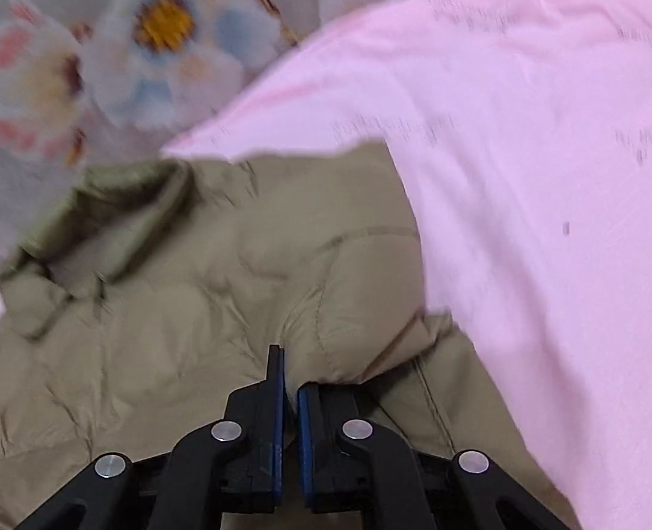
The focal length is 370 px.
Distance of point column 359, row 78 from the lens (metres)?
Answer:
The camera is 0.324 metres from point column 359, row 78.
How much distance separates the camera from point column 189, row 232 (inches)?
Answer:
9.7 inches, roughly.
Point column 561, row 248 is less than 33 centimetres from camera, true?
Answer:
Yes
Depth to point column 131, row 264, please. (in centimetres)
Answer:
That's 25.2 centimetres.
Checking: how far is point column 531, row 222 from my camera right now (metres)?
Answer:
Roughly 0.162 metres.
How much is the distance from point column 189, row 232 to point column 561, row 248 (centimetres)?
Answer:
Roughly 22.7 centimetres in a straight line.
